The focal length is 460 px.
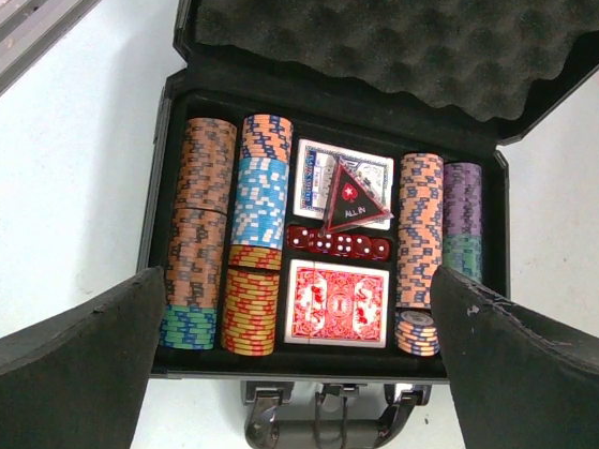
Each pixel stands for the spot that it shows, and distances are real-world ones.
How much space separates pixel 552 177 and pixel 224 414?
442 millimetres

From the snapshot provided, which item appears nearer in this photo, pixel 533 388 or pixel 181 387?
pixel 533 388

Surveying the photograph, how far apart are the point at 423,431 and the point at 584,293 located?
0.860 ft

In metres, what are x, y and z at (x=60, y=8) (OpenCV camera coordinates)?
(-0.196, -0.177, 0.372)

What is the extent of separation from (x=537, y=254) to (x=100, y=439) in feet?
1.659

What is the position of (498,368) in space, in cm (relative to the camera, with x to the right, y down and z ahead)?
(4.2, 3.1, 9.8)

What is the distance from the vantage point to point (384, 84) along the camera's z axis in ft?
1.235

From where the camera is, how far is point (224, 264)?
1.121 feet

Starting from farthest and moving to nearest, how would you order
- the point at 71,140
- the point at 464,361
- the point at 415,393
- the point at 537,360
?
the point at 415,393
the point at 71,140
the point at 464,361
the point at 537,360

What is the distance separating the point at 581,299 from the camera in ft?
1.707

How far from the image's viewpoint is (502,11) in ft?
1.077

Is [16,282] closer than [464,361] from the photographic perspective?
No

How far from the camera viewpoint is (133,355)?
122mm

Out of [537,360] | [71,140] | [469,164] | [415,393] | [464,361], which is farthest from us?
[469,164]

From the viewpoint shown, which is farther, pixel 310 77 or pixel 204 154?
pixel 310 77

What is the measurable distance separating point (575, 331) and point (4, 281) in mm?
336

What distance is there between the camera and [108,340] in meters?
0.107

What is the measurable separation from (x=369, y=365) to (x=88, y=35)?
0.339 m

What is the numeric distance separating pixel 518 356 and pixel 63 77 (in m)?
0.364

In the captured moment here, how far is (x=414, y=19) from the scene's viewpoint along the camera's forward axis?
0.328m

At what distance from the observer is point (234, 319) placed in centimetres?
32.6

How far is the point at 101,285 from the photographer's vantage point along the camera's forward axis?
1.092ft

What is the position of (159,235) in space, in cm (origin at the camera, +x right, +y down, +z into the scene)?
(-9.7, 0.7, 31.9)
